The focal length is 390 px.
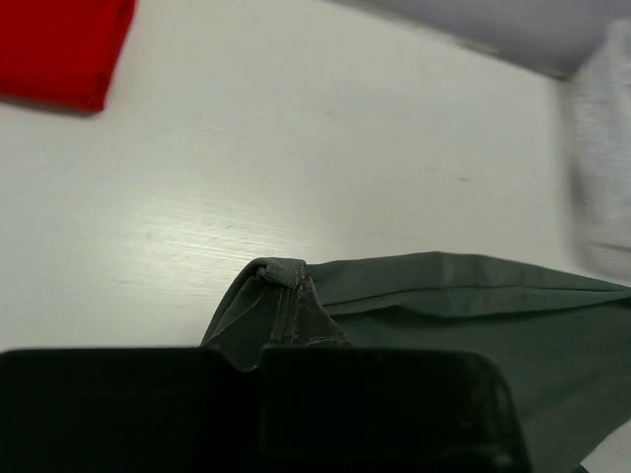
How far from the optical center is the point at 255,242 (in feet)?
1.373

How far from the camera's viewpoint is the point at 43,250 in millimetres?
354

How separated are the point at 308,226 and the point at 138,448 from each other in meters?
0.414

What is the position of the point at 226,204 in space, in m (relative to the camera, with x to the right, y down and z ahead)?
(-0.088, -0.039, 0.417)

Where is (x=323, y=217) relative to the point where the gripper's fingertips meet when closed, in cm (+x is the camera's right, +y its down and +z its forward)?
(2.4, -4.3, 30.0)

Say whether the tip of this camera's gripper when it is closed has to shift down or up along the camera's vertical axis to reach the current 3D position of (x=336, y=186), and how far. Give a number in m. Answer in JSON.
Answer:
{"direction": "up", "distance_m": 0.081}

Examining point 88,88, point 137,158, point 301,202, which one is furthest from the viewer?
point 301,202

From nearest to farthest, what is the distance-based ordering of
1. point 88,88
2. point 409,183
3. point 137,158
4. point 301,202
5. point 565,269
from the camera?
point 88,88
point 137,158
point 301,202
point 409,183
point 565,269

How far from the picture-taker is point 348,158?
1.568 feet

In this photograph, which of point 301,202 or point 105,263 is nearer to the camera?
point 105,263

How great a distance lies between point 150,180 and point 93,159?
2.28 inches

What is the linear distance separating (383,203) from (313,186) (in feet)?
0.302

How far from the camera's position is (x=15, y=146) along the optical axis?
36.5 cm

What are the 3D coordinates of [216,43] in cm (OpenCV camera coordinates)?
(-10.8, -23.2, 45.5)

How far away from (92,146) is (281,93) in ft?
0.719

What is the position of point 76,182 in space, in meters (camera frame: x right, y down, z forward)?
(-0.227, -0.056, 0.375)

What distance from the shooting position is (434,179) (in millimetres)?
512

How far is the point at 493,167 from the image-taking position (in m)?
0.551

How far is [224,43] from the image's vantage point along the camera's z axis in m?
0.458

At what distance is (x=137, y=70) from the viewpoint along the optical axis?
0.418 metres

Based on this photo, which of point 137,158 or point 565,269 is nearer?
point 137,158

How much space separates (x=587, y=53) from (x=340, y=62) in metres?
0.415

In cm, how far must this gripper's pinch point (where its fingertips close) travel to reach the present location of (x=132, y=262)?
28.1

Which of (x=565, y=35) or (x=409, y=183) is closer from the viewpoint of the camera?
(x=409, y=183)

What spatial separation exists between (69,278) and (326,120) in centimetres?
33.0

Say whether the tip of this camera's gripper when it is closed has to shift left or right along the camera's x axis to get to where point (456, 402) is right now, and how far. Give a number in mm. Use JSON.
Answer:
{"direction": "right", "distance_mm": 17}

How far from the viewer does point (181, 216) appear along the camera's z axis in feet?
1.312
